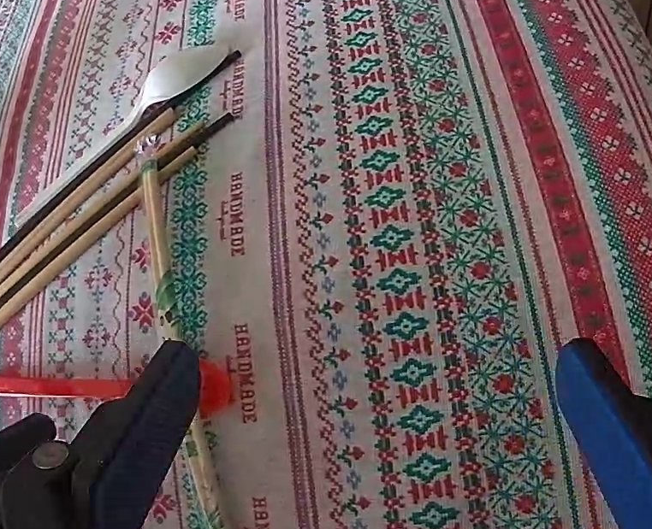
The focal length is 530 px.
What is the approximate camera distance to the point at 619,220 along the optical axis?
0.172m

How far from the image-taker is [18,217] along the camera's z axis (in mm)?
272

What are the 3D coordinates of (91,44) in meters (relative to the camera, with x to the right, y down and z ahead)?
(-0.161, -0.141, 0.306)

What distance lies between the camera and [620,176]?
6.91 inches

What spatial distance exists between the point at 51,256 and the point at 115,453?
0.209m

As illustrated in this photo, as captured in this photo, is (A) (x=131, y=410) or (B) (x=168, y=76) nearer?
(A) (x=131, y=410)

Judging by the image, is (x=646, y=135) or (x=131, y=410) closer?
(x=131, y=410)

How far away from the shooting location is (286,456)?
0.192 m

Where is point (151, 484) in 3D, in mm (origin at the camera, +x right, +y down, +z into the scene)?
(-34, 43, 92)

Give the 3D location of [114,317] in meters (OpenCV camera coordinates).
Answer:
(-0.100, 0.027, 0.236)

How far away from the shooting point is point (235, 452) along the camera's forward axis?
7.80 inches

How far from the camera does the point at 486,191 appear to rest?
199 millimetres

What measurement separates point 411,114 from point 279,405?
133mm

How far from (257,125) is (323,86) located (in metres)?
0.037

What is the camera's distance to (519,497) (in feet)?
0.518

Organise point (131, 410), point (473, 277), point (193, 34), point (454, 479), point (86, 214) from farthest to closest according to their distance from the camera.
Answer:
point (193, 34) → point (86, 214) → point (473, 277) → point (454, 479) → point (131, 410)

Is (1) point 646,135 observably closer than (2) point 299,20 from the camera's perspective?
Yes

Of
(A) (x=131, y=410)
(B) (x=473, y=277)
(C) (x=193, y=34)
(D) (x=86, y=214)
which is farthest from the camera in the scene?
(C) (x=193, y=34)

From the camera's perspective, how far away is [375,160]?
0.219 m

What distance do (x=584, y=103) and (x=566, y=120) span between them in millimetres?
11

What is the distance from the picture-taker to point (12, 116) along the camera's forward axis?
311mm

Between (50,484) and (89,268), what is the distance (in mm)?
197

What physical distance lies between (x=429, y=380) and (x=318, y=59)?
161mm
